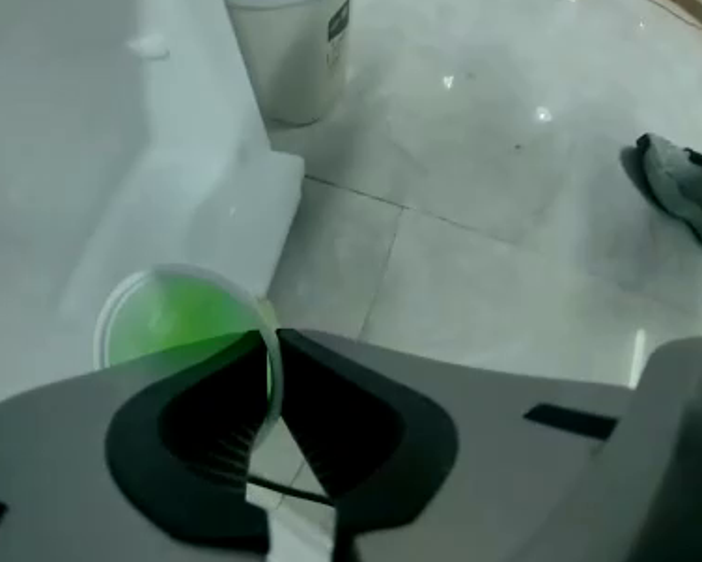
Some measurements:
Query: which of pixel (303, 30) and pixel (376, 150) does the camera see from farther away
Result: pixel (376, 150)
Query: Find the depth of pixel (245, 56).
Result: 21.5 cm
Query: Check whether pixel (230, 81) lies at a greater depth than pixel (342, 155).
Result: nope
